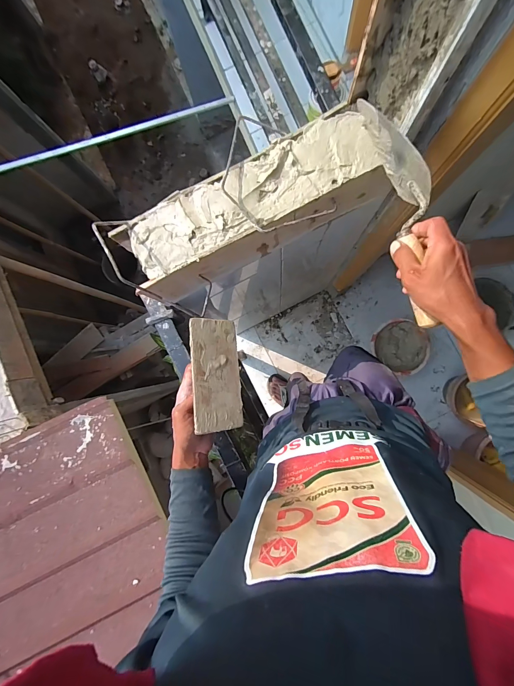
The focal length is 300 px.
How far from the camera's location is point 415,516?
0.242 m

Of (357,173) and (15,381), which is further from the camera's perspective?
(15,381)

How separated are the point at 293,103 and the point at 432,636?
1317mm

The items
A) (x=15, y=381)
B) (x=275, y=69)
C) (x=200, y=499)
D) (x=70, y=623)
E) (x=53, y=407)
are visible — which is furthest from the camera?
(x=53, y=407)

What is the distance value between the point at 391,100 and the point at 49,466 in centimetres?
166.9

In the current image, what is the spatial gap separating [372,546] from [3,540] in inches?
66.92

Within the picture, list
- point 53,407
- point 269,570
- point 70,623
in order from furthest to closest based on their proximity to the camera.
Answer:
point 53,407 > point 70,623 > point 269,570

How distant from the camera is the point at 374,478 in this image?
1.015ft

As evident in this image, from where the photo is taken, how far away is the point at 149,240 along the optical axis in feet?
1.611

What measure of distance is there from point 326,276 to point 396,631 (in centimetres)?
141.2

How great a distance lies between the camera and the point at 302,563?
0.733 ft

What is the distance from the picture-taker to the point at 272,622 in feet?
0.617

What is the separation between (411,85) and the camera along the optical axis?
1.278 ft

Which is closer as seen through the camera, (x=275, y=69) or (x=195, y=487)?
(x=195, y=487)

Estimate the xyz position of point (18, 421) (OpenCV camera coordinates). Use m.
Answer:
(-1.156, 0.381, 1.473)

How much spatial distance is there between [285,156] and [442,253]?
282 mm

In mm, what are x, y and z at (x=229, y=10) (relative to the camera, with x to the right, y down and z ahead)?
(-111, -1352, 1239)

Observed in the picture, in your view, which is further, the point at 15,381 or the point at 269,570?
the point at 15,381

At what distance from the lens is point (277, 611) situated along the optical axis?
192 millimetres

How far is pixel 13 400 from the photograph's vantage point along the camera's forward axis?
1.498 meters

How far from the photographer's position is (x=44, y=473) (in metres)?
1.329

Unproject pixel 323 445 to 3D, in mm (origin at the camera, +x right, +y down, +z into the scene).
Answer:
(88, 136, 404)

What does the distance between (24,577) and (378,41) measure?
1.949 meters
